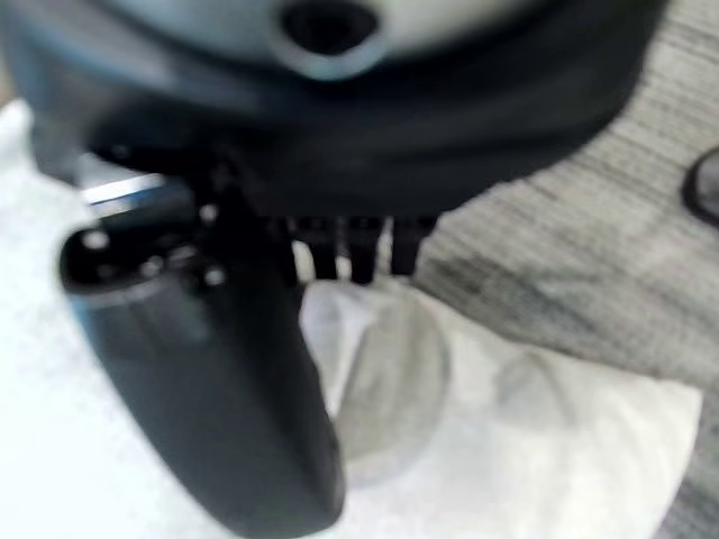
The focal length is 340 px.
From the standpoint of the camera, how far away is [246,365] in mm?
71

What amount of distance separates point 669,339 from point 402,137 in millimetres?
290

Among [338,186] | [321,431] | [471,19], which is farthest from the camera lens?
[321,431]

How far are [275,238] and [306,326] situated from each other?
0.051m

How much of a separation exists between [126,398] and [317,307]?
0.076 meters

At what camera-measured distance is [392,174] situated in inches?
2.37

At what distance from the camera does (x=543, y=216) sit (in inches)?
10.93

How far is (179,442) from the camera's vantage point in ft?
0.244

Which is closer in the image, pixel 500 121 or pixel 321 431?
pixel 500 121

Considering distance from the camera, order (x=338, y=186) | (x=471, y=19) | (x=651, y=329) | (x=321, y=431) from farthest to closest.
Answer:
(x=651, y=329) → (x=321, y=431) → (x=338, y=186) → (x=471, y=19)

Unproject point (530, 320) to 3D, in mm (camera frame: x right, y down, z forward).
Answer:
(139, 31, 274)

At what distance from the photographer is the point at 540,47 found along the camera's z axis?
0.041 metres

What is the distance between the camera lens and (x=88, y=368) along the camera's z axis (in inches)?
4.14

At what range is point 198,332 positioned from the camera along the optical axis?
2.43 inches

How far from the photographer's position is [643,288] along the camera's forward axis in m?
0.247

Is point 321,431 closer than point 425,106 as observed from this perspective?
No

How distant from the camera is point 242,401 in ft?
0.238

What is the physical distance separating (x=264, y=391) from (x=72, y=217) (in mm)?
107

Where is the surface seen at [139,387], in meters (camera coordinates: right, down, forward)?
(-0.042, 0.021, 0.066)

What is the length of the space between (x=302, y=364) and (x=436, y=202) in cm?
4.9

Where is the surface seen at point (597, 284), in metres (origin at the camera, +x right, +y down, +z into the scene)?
(0.182, 0.002, 0.259)

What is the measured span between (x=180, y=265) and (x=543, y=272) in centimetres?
28.1

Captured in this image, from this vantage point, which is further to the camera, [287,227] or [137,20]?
[287,227]
